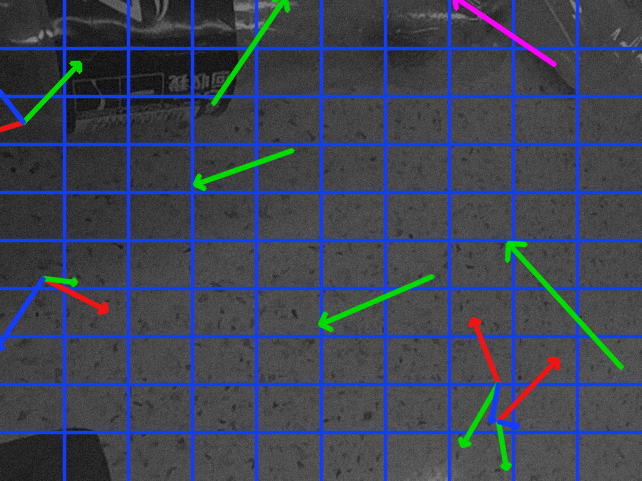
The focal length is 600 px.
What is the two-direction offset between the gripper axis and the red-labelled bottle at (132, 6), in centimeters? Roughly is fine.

7 cm left, 6 cm up.

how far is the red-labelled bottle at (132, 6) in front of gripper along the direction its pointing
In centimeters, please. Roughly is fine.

~9 cm.

